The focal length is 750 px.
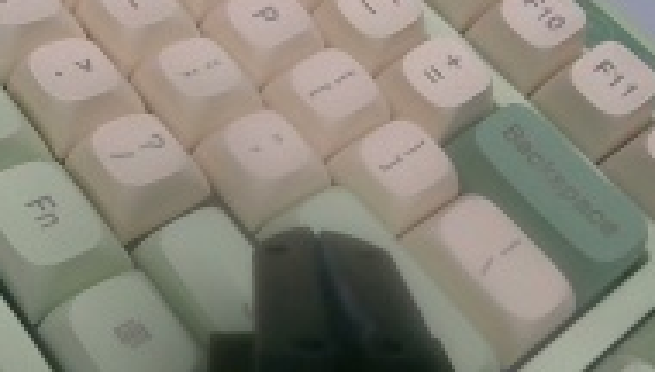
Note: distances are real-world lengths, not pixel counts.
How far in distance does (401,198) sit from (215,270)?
3.6 cm

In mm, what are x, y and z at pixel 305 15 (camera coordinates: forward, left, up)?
(144, 5, 31)

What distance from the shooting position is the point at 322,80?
0.14 m

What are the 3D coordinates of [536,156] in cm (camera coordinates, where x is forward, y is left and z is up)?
(13.5, -3.6, 0.5)

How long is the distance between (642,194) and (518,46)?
36mm

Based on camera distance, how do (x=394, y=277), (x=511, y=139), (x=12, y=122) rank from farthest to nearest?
1. (x=511, y=139)
2. (x=12, y=122)
3. (x=394, y=277)

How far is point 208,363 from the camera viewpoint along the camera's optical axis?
0.09 m

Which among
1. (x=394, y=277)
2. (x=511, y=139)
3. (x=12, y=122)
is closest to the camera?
(x=394, y=277)

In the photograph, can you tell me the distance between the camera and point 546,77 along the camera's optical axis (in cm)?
15.2

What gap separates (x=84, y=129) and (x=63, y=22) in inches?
0.90

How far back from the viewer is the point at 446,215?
0.412ft

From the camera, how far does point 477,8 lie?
6.21 inches

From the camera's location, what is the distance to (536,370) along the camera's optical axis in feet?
0.39

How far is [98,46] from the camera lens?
135 millimetres

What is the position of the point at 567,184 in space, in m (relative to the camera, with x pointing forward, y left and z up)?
(0.133, -0.040, 0.000)

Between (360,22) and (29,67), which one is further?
(360,22)

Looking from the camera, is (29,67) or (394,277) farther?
(29,67)

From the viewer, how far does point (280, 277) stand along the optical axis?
9.0 centimetres

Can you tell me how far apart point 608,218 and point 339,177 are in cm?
4.6

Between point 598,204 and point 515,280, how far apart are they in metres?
0.02

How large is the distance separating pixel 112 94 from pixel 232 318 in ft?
0.16

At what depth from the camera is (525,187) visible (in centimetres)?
13.1
